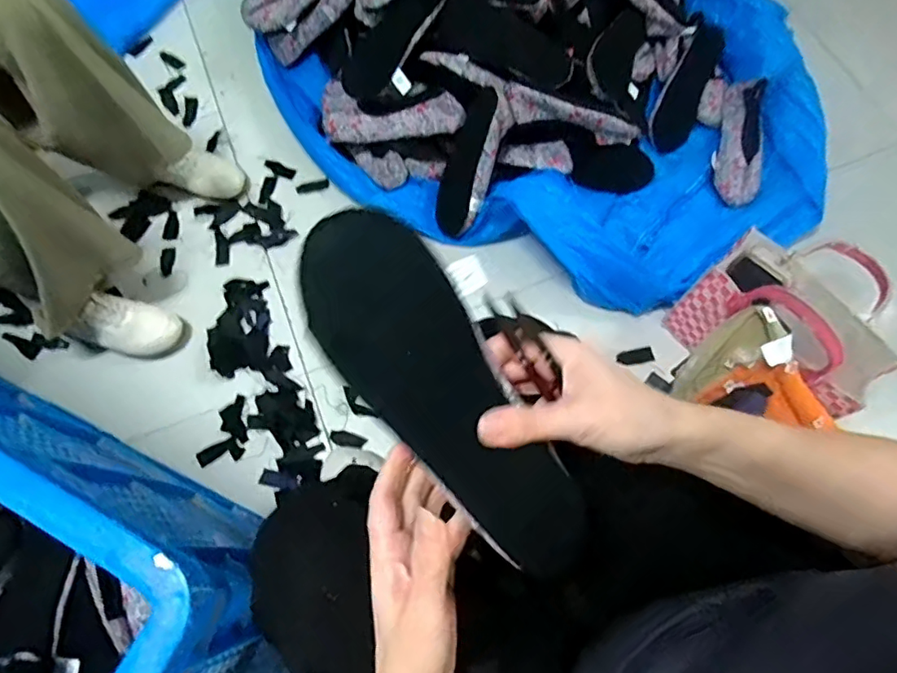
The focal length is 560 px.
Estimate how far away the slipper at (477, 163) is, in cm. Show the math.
Edges: (498, 93), (446, 235)
True size parallel to the image plane ≈ 26.1 cm
Size in the image = √((498 − 446)² + (235 − 93)²) = 151 px
Depth = focal length × true size ÷ size in the image = 560 × 26.1 ÷ 151 = 96.8 cm
